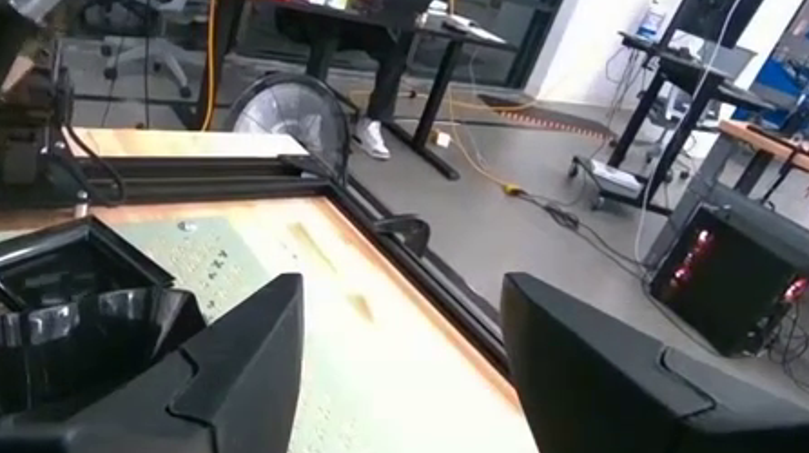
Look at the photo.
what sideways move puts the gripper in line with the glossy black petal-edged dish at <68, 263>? Left 14.1 cm
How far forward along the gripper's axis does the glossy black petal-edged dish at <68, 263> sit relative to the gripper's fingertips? 14.1 cm
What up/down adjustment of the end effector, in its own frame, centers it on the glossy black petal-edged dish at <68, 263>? Down 6.7 cm
